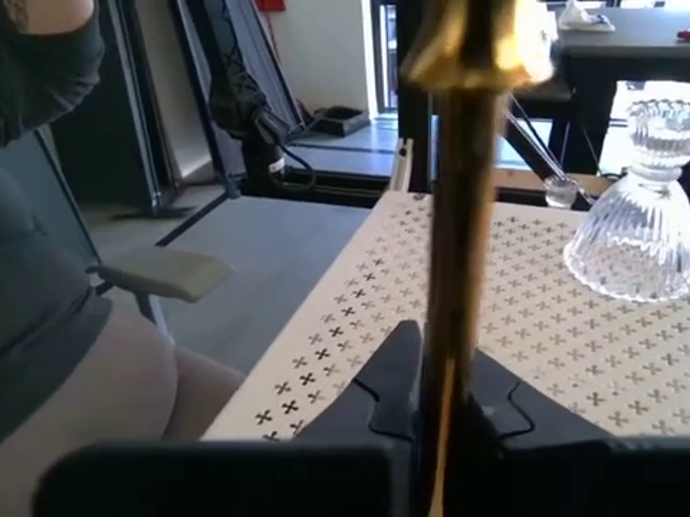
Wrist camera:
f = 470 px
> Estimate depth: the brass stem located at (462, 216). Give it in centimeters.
6.2 cm.
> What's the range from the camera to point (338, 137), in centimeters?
330.2 cm.
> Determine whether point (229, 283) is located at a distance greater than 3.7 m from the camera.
No.
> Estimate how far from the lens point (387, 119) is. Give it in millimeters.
3519 mm.
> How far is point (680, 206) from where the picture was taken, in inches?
8.8 in.
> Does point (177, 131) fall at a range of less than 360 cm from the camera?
Yes.
